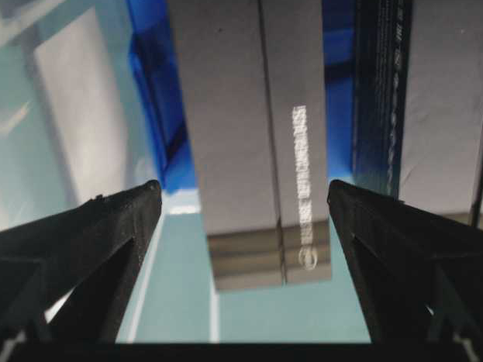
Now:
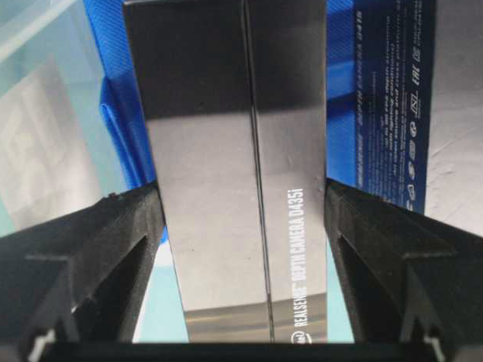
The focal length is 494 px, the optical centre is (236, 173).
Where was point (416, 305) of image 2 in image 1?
on the gripper
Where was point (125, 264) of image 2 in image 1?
on the gripper
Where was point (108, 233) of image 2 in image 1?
on the gripper
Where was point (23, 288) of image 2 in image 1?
on the gripper
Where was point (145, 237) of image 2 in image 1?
on the gripper
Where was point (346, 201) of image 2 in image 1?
on the gripper
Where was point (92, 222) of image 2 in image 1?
on the gripper
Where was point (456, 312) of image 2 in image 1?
on the gripper
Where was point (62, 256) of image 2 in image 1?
on the gripper
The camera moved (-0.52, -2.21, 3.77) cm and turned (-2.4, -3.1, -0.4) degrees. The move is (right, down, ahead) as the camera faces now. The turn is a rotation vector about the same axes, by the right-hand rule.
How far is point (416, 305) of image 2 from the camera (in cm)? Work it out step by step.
Same point in image 1: it moves with the camera, so can't triangulate
Estimated depth ~ 9.4 cm
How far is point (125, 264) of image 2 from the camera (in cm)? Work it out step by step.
Same point in image 1: it moves with the camera, so can't triangulate
Estimated depth ~ 14.0 cm
